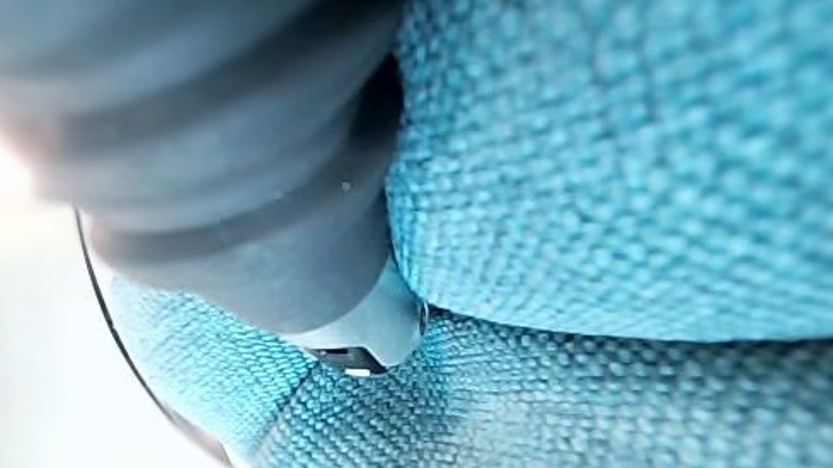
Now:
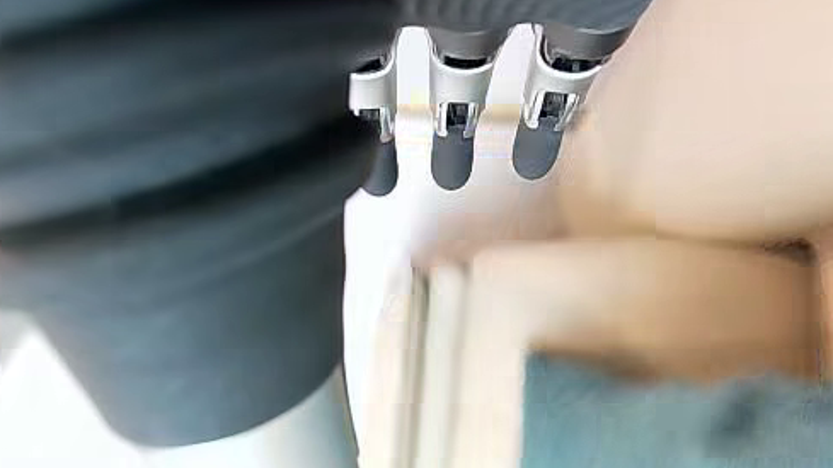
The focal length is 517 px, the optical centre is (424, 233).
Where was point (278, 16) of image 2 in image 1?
on the gripper
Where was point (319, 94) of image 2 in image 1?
on the gripper
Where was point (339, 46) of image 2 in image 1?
on the gripper
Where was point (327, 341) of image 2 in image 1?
on the gripper
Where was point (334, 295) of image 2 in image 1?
on the gripper
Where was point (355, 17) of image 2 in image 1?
on the gripper
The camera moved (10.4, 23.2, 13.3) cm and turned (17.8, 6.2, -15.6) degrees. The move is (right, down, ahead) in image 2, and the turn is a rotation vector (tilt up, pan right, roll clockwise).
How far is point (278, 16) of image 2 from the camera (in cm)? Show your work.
Match in image 1: it moves with the camera, so can't triangulate
Estimated depth: about 5.4 cm
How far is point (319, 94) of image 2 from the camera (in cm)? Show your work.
Match in image 1: it moves with the camera, so can't triangulate
Estimated depth: about 6.2 cm
